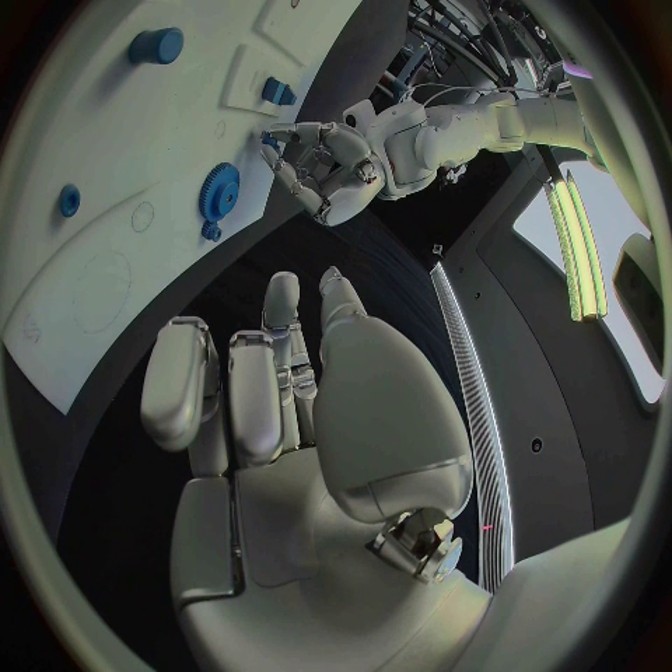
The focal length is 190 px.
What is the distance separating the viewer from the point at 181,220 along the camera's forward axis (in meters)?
0.146

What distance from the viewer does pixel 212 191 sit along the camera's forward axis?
0.519 ft

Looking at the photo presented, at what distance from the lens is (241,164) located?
0.189 m

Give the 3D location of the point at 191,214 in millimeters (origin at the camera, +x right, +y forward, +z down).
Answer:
(-153, 156, -105)

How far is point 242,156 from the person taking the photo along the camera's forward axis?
0.595 ft

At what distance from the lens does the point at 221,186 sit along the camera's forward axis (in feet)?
0.546

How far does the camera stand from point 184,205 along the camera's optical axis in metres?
0.139

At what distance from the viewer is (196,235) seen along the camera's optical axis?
0.595ft

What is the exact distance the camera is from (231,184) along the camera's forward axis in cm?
17.4

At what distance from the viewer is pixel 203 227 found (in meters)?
0.185
